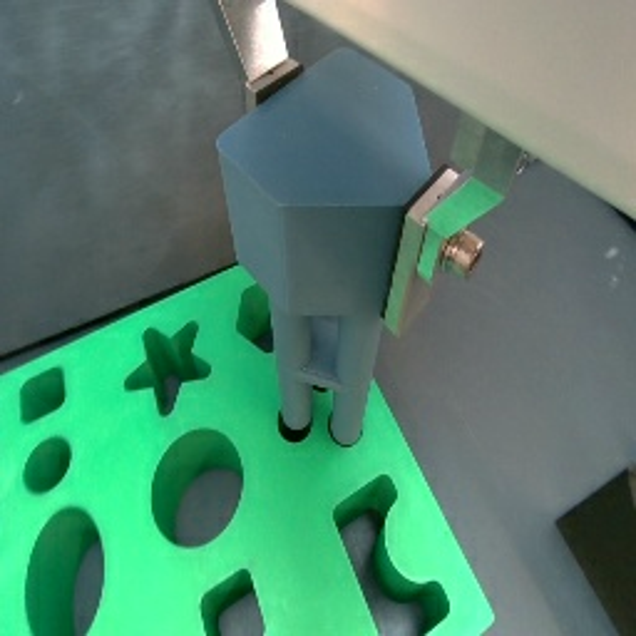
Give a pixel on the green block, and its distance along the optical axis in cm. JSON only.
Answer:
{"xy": [150, 498], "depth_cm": 22.1}

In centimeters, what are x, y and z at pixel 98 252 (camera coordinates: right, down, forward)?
(-17.9, -4.3, 32.6)

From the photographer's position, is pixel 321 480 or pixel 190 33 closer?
pixel 321 480

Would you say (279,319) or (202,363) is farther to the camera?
(202,363)

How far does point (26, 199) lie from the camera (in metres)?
0.306

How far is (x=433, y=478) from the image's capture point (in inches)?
10.93

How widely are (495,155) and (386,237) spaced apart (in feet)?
0.122

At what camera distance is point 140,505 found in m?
0.219

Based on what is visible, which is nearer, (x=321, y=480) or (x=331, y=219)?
(x=331, y=219)

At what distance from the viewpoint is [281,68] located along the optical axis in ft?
0.460

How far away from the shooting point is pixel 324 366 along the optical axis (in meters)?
0.189

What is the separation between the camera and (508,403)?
12.01 inches

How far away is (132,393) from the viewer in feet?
0.823

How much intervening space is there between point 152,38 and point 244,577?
0.311m

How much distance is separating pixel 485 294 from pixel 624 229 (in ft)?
0.571

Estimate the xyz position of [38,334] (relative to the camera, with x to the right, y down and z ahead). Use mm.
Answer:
(-226, 8, 320)

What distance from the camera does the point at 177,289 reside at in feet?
1.155

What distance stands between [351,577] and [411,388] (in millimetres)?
137
